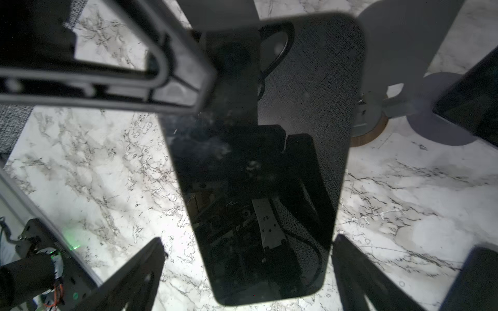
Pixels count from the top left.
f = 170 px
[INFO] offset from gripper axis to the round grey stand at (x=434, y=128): right 24 cm; up 1 cm
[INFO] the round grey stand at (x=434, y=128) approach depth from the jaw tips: 13 cm
